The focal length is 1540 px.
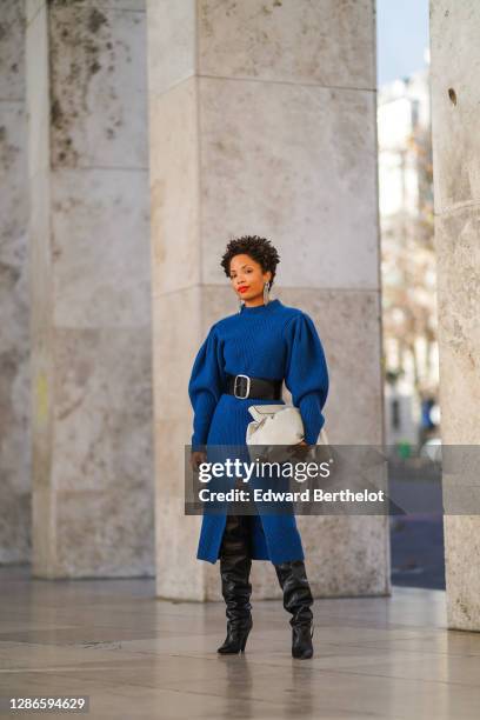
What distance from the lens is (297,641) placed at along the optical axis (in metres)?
7.55

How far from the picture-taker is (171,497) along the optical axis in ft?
38.8

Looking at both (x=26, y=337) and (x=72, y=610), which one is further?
(x=26, y=337)

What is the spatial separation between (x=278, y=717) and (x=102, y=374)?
8965 mm

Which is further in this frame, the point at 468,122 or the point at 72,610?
the point at 72,610

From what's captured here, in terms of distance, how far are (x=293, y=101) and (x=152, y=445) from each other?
4138 mm

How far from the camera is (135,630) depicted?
30.5 feet

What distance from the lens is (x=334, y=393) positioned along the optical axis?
1160 cm

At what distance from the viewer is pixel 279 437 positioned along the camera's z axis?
735 cm

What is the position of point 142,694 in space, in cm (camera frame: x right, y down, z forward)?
(-39, 136, 624)

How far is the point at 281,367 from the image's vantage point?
25.0 feet

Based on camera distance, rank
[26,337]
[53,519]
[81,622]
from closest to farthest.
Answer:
[81,622], [53,519], [26,337]

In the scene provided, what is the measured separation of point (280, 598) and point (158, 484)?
1.41m

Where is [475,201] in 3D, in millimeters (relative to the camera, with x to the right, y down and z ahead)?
(1343, -901, 8750)

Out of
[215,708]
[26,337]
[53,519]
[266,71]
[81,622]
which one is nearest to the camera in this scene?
[215,708]

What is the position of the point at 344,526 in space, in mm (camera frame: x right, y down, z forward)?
(784, 1254, 11578)

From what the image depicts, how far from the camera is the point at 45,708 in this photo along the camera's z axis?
5.88m

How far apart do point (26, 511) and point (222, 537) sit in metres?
9.40

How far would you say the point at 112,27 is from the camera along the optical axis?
47.6ft

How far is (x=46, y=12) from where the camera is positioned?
567 inches

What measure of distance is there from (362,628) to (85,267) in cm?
612

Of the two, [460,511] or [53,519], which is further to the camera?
[53,519]

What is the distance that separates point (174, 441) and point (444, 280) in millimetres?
3403
